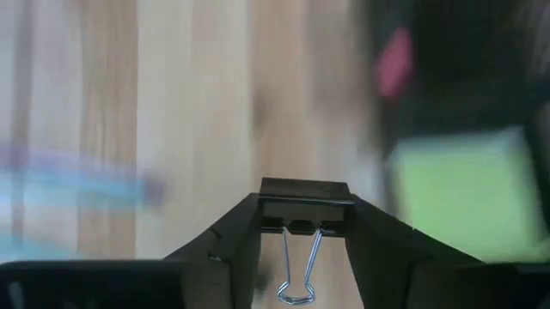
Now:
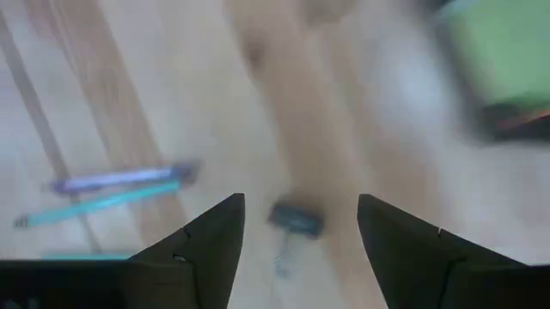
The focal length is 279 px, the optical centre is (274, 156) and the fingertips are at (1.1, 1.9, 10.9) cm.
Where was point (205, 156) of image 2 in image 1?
[181, 175]
